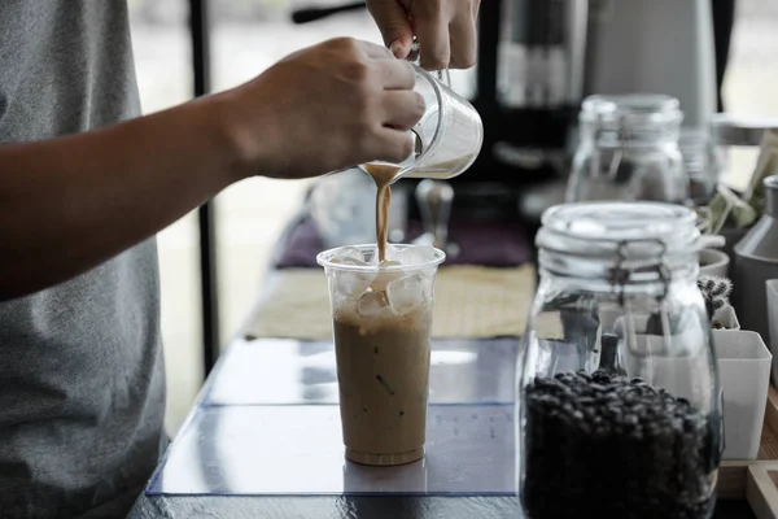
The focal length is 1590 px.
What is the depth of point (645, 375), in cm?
97.8
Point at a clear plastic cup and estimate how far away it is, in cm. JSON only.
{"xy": [381, 349], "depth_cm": 109.2}
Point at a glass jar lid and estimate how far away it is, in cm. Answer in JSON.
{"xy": [620, 231], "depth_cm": 94.8}
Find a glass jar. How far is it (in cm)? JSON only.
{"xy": [629, 151], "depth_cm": 168.6}
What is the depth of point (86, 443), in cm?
127.4
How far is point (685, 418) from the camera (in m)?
0.942
